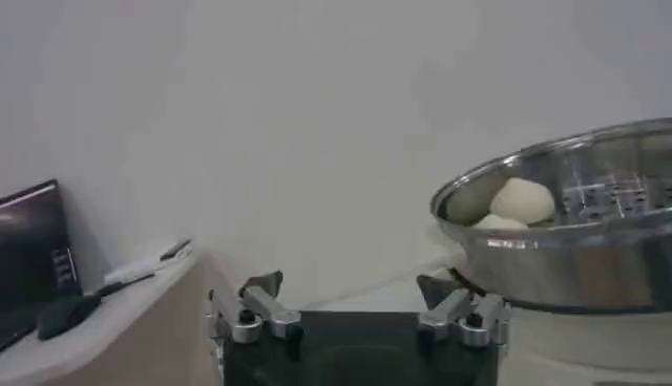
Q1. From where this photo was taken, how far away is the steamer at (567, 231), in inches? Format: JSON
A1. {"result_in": 9.5}

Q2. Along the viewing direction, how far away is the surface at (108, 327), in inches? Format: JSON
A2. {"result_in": 18.6}

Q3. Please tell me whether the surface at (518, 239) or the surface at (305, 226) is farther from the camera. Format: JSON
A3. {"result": "surface at (305, 226)"}

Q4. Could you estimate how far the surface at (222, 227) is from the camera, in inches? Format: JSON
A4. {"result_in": 29.6}

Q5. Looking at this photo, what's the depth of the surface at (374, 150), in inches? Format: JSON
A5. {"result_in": 26.9}

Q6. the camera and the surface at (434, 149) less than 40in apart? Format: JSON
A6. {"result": true}

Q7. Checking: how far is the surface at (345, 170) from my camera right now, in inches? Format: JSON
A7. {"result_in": 27.5}

